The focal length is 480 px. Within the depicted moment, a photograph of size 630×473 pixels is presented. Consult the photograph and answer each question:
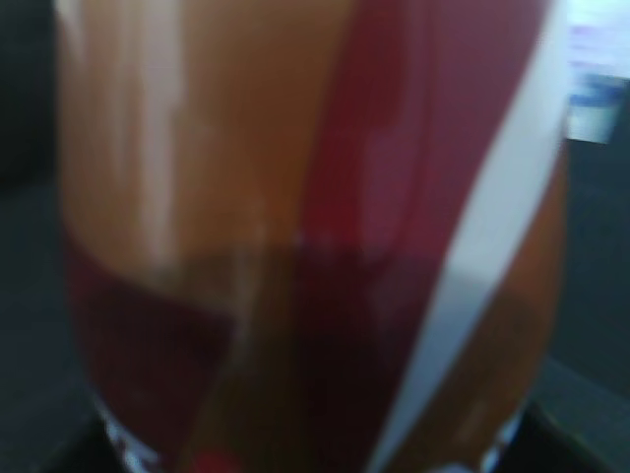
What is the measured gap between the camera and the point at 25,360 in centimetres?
12.6

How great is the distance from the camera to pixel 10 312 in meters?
0.136

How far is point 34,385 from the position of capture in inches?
4.78
